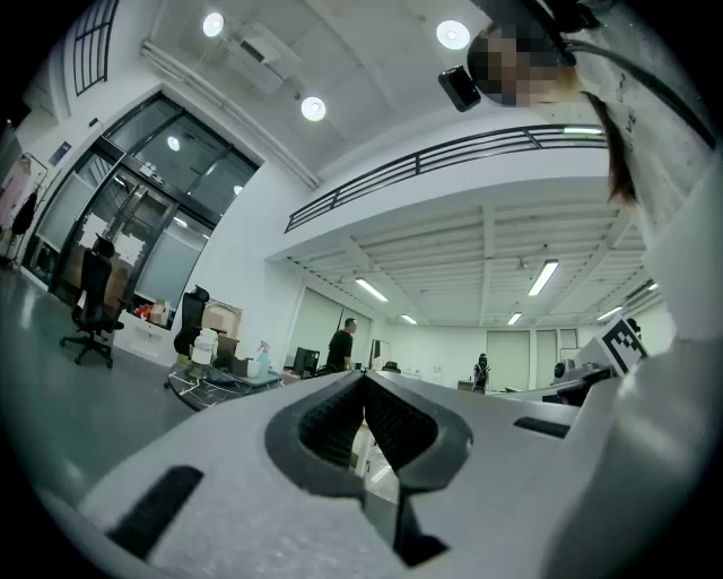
Input: What's the as-the-crow-flies distance from the surface at column 425, row 313 to the surface at column 255, row 188 (m)? Digits only.
Output: 5.89
Input: Tell me the distance from the viewpoint to the surface at column 453, row 270. Measure in m. Digits only.
Output: 2.93
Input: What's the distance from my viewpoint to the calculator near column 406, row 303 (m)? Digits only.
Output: not in the image
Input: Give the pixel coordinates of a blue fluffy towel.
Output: blue fluffy towel not found
